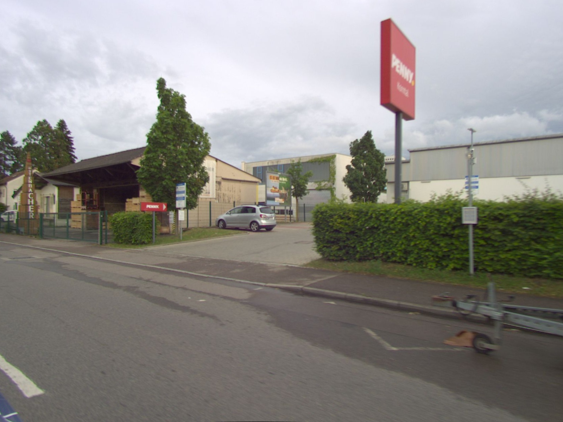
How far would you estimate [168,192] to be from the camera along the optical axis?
17689 millimetres

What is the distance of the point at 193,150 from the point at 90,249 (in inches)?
288

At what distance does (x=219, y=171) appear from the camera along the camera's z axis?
31010 mm

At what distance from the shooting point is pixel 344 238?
9.96 meters

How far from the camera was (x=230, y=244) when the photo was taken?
53.7 feet

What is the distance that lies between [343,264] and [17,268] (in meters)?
10.1

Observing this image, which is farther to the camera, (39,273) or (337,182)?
(337,182)

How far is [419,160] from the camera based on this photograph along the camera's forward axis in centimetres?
4304

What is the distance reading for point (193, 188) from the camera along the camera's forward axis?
18826 millimetres

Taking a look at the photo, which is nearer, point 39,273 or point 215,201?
point 39,273

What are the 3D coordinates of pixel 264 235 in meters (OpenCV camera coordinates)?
(-1.04, 1.39, 20.75)

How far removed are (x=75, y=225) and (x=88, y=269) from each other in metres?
30.3

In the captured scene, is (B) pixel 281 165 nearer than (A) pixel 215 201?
No

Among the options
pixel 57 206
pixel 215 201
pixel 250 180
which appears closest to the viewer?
pixel 215 201

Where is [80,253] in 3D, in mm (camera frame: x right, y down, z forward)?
(-9290, 1903, 15720)

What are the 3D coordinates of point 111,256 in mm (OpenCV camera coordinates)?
(-7080, 1823, 14197)

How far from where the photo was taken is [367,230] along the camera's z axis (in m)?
9.54

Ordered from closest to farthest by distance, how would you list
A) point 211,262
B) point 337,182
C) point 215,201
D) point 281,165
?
point 211,262, point 215,201, point 337,182, point 281,165

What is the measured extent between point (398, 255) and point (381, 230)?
2.48 feet

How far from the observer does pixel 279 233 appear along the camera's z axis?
2216 centimetres

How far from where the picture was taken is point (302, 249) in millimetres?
14043

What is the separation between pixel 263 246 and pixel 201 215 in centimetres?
1511

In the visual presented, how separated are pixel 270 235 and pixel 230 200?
12.2m
